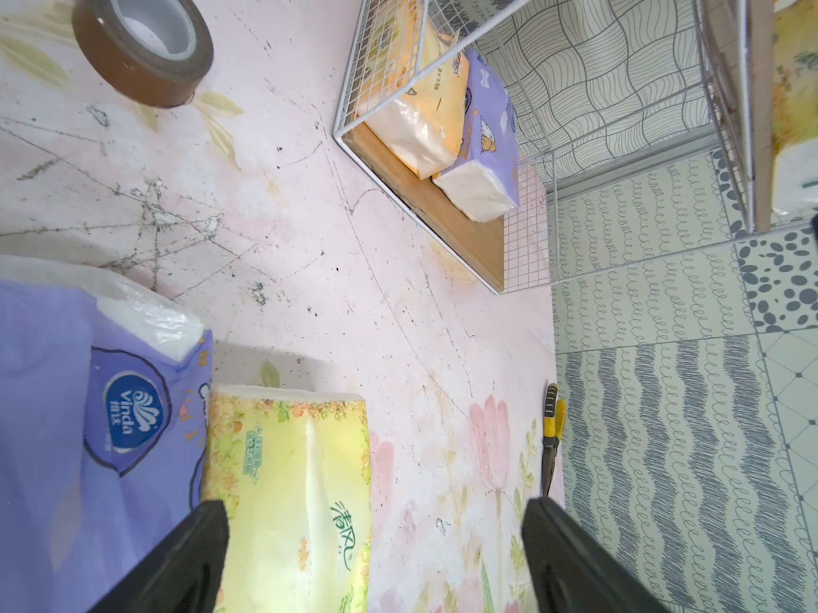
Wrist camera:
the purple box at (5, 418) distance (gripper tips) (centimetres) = 10.9
